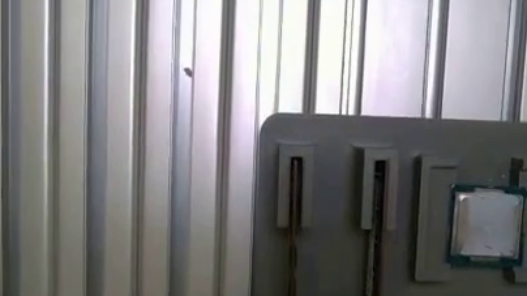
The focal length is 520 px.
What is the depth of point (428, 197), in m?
0.235
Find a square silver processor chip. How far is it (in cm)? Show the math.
Position in the image: (487, 213)
Endpoints: (484, 261), (490, 188)
Span in pixels = sqrt((490 - 484)^2 + (261 - 188)^2) = 73 px
Real span: about 3.4 cm
Depth = focal length * real span / span in pixels = 520 * 3.4 / 73 = 24.2 cm
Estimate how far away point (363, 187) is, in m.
0.223
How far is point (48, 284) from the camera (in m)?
0.249
